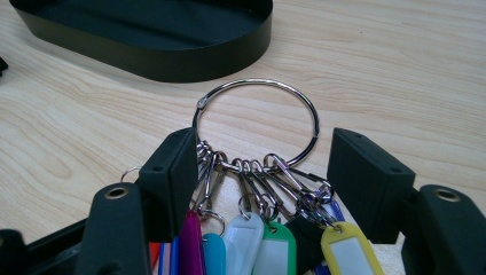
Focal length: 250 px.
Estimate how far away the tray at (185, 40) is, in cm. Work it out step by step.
True size ~ 21.6 cm
Opposite edges: (49, 41), (269, 41)
Size in pixels = 269 - 49 = 220 px
Distance from the camera = focal length * true size / size in pixels = 250 * 21.6 / 220 = 24.5 cm
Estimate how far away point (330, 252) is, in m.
0.107
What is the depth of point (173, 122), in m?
0.175
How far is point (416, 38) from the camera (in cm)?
24.3
